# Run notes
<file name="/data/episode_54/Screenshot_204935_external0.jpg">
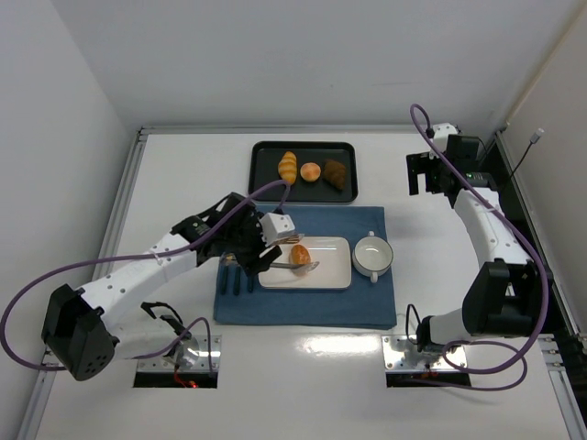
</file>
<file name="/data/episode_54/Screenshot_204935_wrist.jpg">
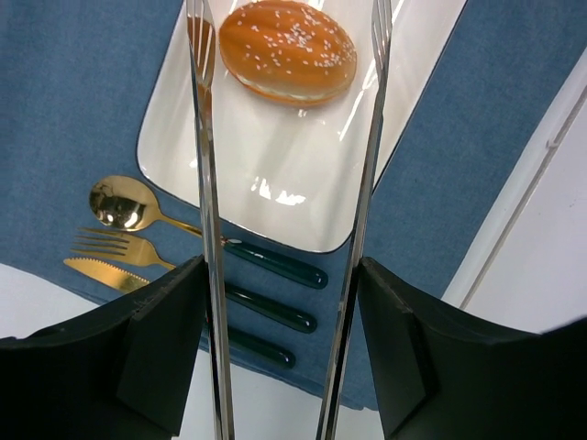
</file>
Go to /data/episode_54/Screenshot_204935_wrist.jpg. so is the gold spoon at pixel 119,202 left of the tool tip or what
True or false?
True.

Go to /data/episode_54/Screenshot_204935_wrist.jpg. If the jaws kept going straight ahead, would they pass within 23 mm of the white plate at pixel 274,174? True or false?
False.

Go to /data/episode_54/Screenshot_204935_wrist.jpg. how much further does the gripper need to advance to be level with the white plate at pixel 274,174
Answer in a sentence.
Along where the gripper points, the separation between its tips and the white plate at pixel 274,174 is 93 mm.

